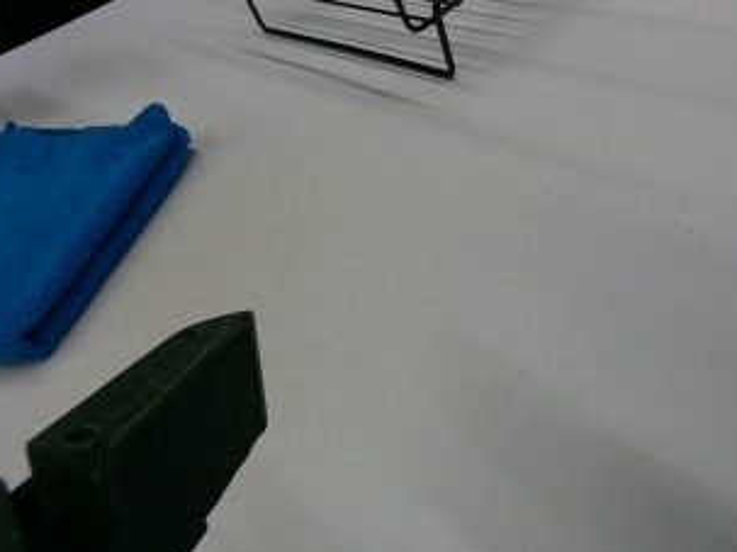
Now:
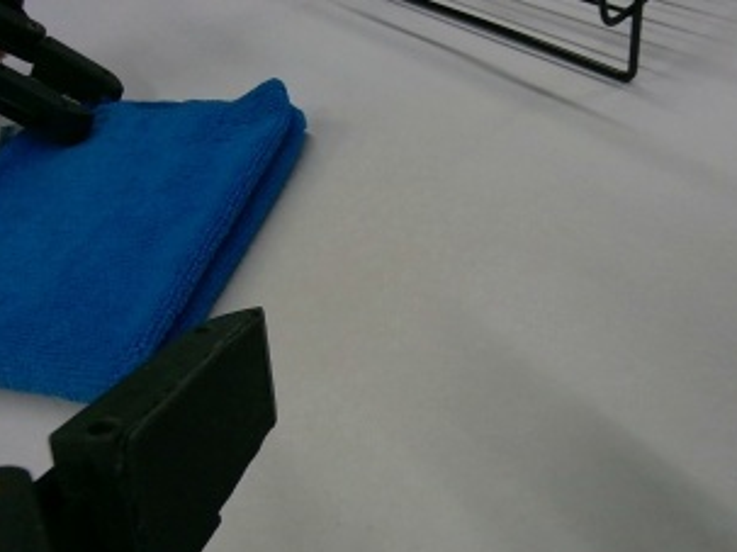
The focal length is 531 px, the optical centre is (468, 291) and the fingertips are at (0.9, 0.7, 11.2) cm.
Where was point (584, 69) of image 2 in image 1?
[415, 72]
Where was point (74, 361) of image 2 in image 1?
out of view
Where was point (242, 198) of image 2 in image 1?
[125, 197]
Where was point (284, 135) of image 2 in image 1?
[167, 148]
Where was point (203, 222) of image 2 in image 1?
[88, 216]
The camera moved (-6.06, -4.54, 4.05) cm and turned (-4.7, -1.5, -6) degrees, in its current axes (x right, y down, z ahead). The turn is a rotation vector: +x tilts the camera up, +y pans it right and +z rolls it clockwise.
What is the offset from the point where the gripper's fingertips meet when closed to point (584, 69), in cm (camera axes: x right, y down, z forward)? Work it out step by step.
Match in image 1: (415, 72)
Lens distortion: small
Without the rotation = (415, 72) rotated by (4.7, 1.5, 6) degrees = (454, 16)
Shift in x = 454 - 584 = -130 px
Pixels from centre = 454 - 468 = -14 px
Depth = (focal length · move right - pixels from centre · move ahead) / shift = (531 · (-6.06) - (-14) · 4.05) / (-130) = (-3217.86 - (-56.7)) / (-130) = -3161.16 / (-130) = 24.3 cm
Right of the camera = (x - centre x) · depth / focal length = (584 - 468) · 24.3 / 531 = 5.3 cm
Down from the camera = (y - centre y) · depth / focal length = (69 - 291) · 24.3 / 531 = -10.2 cm
Offset = (right, down, depth) - fingertips = (5.3, -10.2, 24.3) - (0.9, 0.7, 11.2) = (4.4, -10.9, 13.1) cm
Is that point where the fingertips would close? no
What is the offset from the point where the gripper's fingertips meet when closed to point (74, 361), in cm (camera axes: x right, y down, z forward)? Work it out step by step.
Match in image 1: out of view, so can't triangulate
Depth by eye ≈ 17.3 cm
Right of the camera ≈ -13.0 cm
Down from the camera ≈ 2.3 cm
Offset = (right, down, depth) - fingertips = (-13.0, 2.3, 17.3) - (0.9, 0.7, 11.2) = (-13.9, 1.6, 6.1) cm
Is that point where the fingertips would close? no
